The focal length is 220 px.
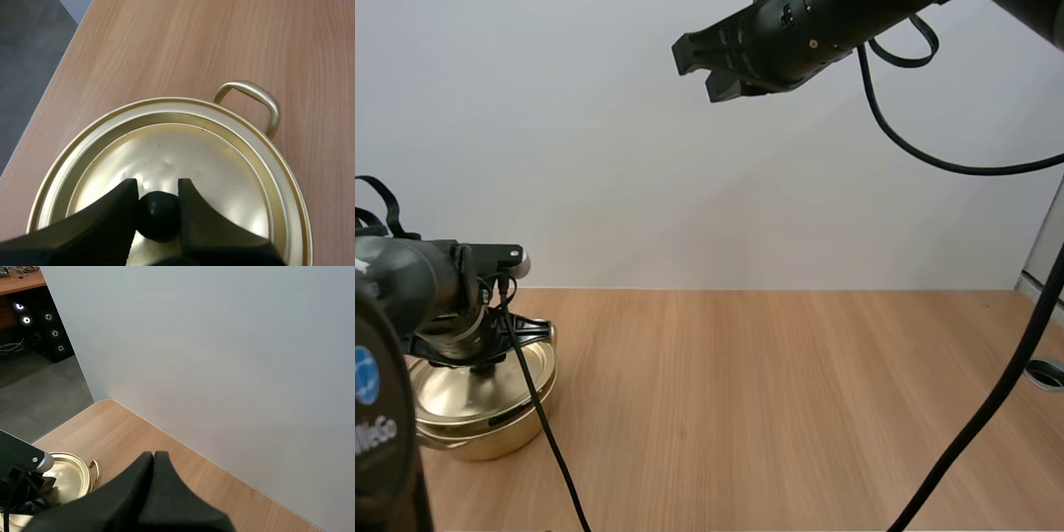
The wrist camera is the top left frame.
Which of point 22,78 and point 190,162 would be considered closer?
point 190,162

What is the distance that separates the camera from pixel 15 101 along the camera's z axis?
1.273 meters

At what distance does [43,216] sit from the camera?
5.64 inches

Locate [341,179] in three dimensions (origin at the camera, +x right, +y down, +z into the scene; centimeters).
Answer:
(15.4, 4.5, 20.5)

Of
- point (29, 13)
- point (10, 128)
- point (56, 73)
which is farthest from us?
point (29, 13)

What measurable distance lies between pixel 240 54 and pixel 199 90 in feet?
0.230

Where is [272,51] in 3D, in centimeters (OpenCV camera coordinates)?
(11.2, -10.0, 26.4)

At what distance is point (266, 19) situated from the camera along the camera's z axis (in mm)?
281

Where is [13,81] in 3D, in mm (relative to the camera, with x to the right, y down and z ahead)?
(-1046, -320, 1330)

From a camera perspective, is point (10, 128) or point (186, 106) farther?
point (10, 128)

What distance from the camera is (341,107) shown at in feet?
0.749

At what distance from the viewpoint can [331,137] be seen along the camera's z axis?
0.219 meters

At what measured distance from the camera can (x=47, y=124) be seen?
27.3cm

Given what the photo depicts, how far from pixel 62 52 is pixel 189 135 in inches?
58.51

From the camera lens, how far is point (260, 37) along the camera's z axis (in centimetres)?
27.3

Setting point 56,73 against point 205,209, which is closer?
point 205,209

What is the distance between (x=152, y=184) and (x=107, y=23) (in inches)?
10.76

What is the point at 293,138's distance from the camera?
0.224 metres

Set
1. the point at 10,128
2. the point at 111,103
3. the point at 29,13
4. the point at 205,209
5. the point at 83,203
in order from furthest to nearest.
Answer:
the point at 29,13 > the point at 10,128 > the point at 111,103 > the point at 83,203 > the point at 205,209

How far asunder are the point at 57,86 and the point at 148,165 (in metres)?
0.212

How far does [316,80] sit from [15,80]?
163.1 cm

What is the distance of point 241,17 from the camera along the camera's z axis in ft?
0.946

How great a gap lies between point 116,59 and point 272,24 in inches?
8.36
